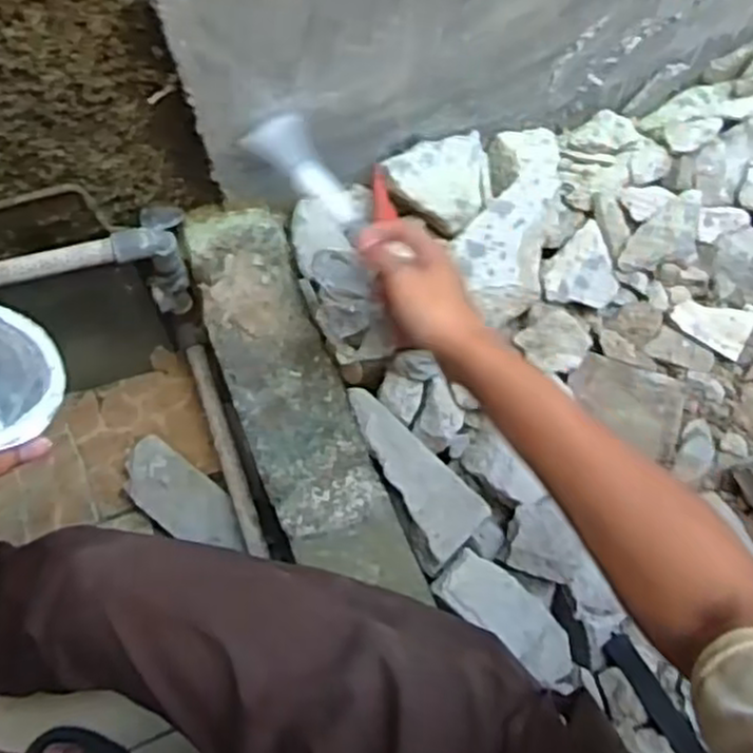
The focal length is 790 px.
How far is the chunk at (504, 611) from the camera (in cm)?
74.1
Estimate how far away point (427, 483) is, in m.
0.75
